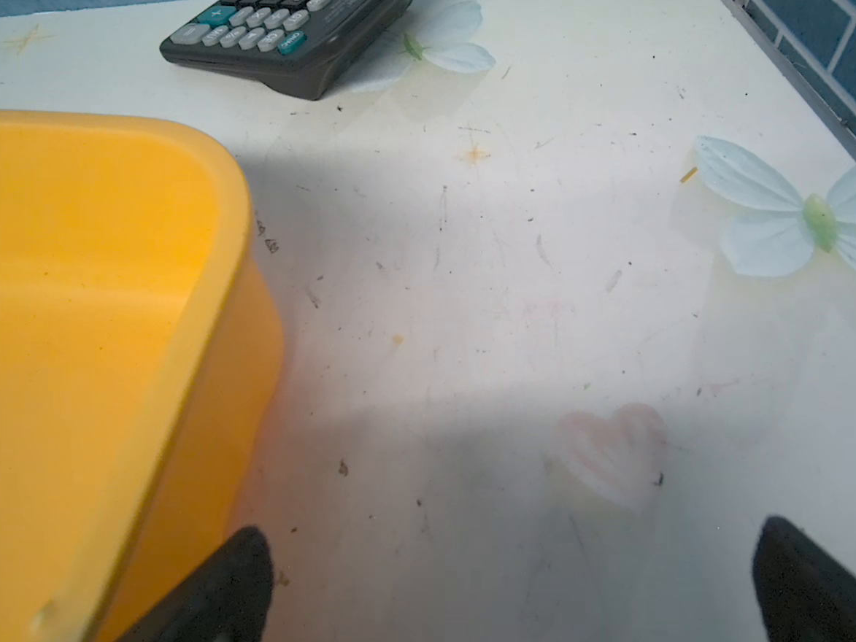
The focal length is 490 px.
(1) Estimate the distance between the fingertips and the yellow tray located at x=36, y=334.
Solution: roughly 7.7in
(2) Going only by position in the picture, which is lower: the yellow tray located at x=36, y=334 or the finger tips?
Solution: the finger tips
